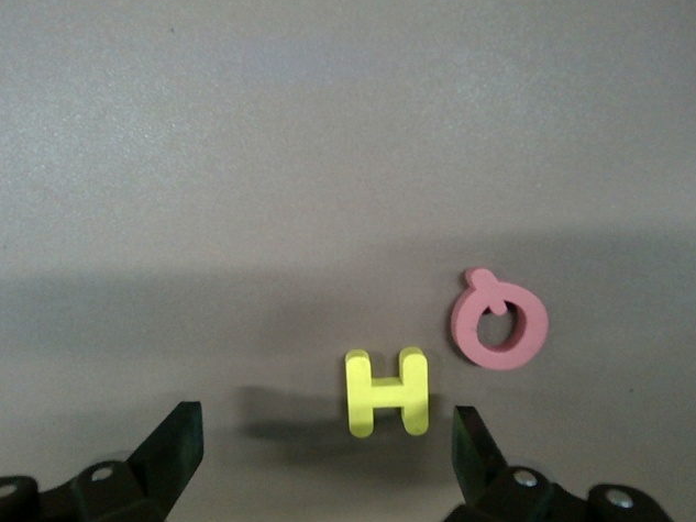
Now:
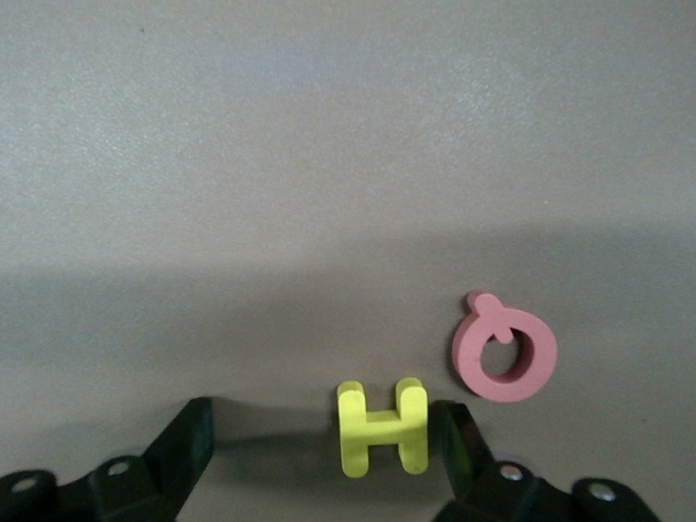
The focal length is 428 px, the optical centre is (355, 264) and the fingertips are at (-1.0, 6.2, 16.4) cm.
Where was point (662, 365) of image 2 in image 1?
[649, 339]
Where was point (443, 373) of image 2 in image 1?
[443, 343]
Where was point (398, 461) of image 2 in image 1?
[401, 422]
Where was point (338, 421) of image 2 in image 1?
[345, 385]
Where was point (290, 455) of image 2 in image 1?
[301, 416]
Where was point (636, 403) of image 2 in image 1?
[624, 375]
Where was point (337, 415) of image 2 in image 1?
[345, 380]
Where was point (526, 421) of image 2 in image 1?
[520, 390]
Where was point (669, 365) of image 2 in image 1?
[655, 338]
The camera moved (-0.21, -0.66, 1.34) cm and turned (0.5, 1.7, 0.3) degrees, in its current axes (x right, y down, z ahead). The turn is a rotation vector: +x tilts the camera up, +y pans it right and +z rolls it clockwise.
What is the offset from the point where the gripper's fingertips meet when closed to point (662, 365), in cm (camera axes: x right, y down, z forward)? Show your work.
Match in image 1: (649, 339)
Lens distortion: small
With the camera's turn undone = (649, 339) rotated by (-0.5, -1.7, -0.3) degrees = (631, 340)
Shift in x = 631 - 662 = -31 px
Pixels from centre = 631 - 355 = 276 px
Depth = (focal length · move right - pixels from centre · move ahead) / shift = (428 · (-0.21) - 276 · 1.34) / (-31) = (-89.88 - 369.84) / (-31) = -459.72 / (-31) = 14.8 cm
Right of the camera ≈ 10.8 cm
Down from the camera ≈ 3.5 cm
Offset = (right, down, depth) - fingertips = (10.8, 3.5, 14.8) - (-1.0, 6.2, 16.4) = (11.8, -2.7, -1.6) cm
Between the fingers? no
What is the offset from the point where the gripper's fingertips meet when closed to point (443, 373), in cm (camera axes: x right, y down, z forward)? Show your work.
Match in image 1: (443, 343)
Lens distortion: small
With the camera's turn undone = (443, 343) rotated by (-0.5, -1.7, -0.3) degrees = (430, 346)
Shift in y = 346 - 373 = -27 px
Pixels from centre = 346 - 264 = 82 px
Depth = (focal length · move down - pixels from centre · move ahead) / shift = (428 · (-0.66) - 82 · 1.34) / (-27) = (-282.48 - 109.88) / (-27) = -392.36 / (-27) = 14.5 cm
Right of the camera = (x - centre x) · depth / focal length = (443 - 355) · 14.5 / 428 = 3.0 cm
Down from the camera = (y - centre y) · depth / focal length = (373 - 264) · 14.5 / 428 = 3.7 cm
Offset = (right, down, depth) - fingertips = (3.0, 3.7, 14.5) - (-1.0, 6.2, 16.4) = (4.0, -2.5, -1.9) cm
Between the fingers? no
